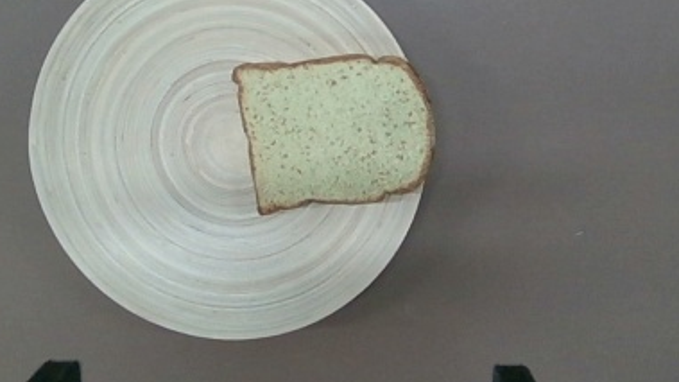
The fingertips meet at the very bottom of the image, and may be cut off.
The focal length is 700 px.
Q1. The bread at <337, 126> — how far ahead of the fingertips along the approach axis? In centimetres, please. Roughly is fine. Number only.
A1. 35

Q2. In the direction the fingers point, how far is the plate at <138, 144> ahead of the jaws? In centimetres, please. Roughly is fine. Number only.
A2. 39

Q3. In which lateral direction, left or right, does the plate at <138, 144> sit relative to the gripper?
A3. left

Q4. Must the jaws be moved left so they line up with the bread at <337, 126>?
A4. No.

